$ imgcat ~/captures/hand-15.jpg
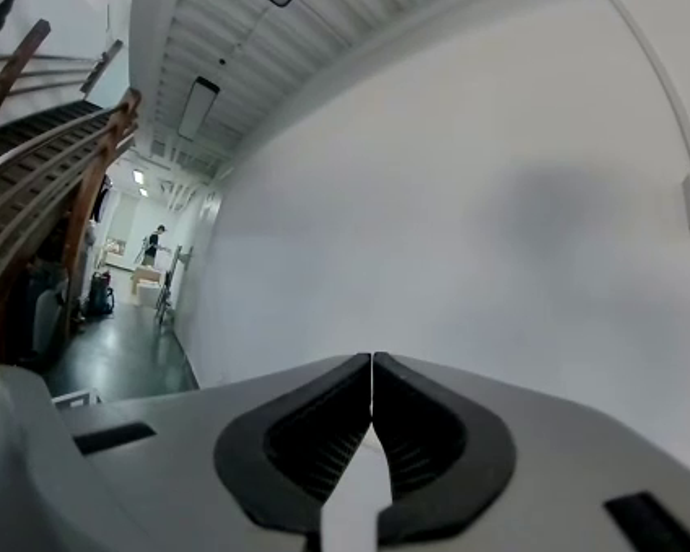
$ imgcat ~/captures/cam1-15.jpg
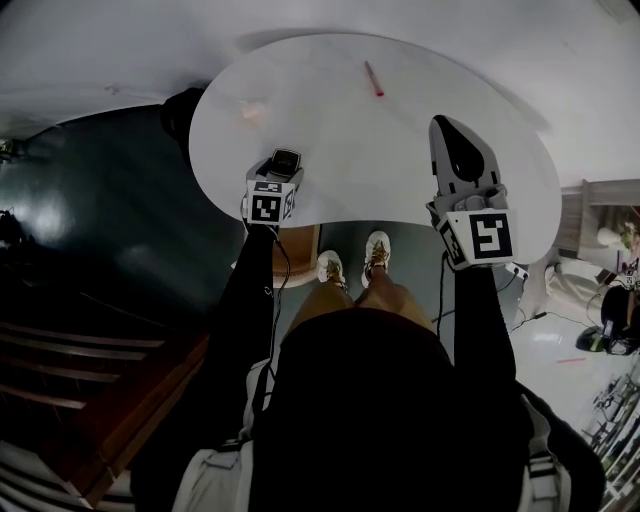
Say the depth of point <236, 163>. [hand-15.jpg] 239.0 cm
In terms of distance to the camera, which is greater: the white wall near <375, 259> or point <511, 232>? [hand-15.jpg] The white wall near <375, 259>
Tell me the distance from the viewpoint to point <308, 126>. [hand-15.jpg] 123.9 cm
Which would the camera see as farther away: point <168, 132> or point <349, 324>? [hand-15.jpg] Point <168, 132>
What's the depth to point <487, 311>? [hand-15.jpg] 43.7 cm
